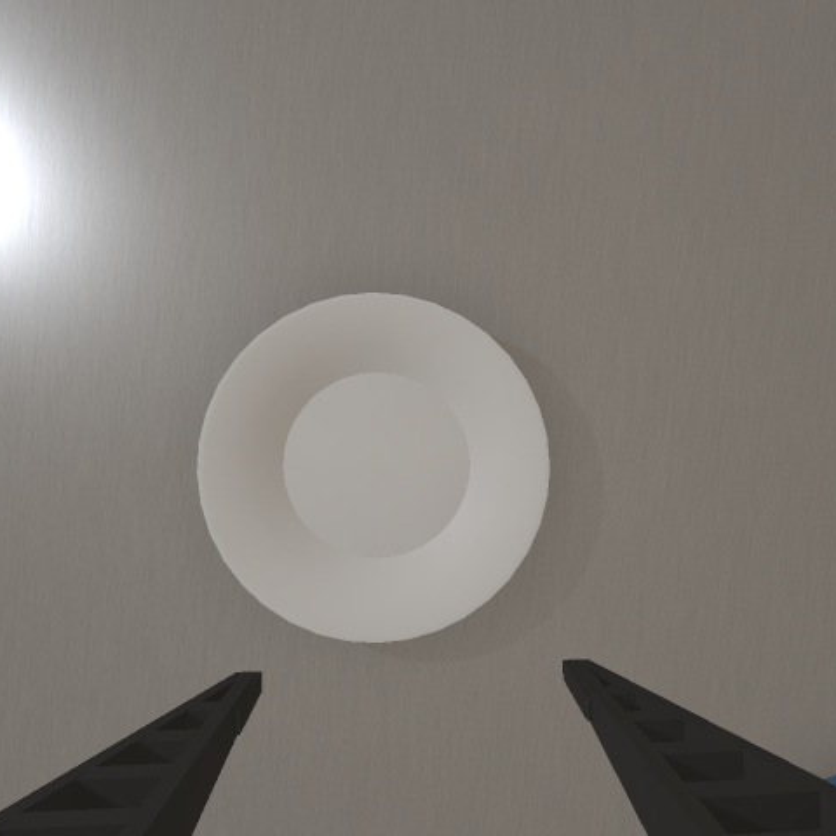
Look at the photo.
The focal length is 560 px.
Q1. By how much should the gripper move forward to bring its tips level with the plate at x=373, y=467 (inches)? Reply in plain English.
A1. Projected onto the approach axis, the distance from the fingertips to the plate at x=373, y=467 comes to 5.0 in.

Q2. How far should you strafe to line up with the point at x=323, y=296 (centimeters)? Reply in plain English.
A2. The lateral offset of the point at x=323, y=296 from the gripper fingertips is 4.1 cm to the left.

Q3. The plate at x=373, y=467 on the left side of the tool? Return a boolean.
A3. True

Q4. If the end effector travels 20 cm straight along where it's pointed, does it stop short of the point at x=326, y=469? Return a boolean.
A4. False

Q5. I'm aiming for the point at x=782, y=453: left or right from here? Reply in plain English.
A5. The point at x=782, y=453 lies to the gripper's right.

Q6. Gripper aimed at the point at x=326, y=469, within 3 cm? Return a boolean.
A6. False

